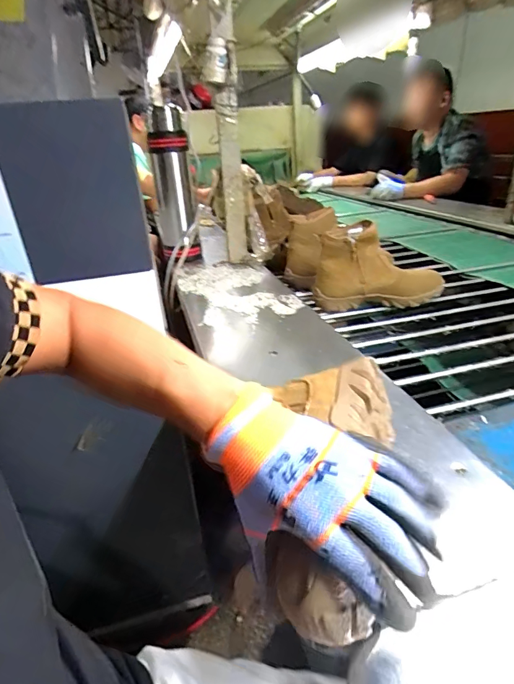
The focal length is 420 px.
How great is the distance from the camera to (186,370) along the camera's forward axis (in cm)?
33.1

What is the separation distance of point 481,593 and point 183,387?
0.278 meters

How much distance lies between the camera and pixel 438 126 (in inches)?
89.20

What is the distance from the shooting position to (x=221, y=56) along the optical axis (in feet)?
3.351

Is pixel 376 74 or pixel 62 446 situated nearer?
pixel 62 446

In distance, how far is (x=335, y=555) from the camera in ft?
0.775

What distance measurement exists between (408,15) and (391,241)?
90.4cm

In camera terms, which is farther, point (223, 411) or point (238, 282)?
point (238, 282)

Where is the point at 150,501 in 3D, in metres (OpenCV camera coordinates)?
(-0.214, 0.322, 0.838)

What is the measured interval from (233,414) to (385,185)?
2.204m

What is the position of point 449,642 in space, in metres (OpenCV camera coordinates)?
(0.141, 0.220, 0.304)

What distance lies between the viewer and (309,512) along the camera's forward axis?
24.6 centimetres

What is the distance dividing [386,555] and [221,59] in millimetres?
1141

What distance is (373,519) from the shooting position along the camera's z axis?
0.243 meters

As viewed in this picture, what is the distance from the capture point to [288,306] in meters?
0.884

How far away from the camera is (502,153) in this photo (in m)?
2.070

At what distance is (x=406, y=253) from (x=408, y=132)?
61.09 inches

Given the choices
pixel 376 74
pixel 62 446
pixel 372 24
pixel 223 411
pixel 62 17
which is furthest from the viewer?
pixel 376 74

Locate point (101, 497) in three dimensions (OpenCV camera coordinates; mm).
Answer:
(-296, 297, 794)

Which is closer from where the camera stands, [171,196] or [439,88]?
[171,196]

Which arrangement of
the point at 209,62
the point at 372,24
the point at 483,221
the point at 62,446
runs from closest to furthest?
the point at 62,446
the point at 209,62
the point at 483,221
the point at 372,24

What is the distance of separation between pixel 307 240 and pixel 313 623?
874 mm

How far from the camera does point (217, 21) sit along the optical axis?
1030 millimetres
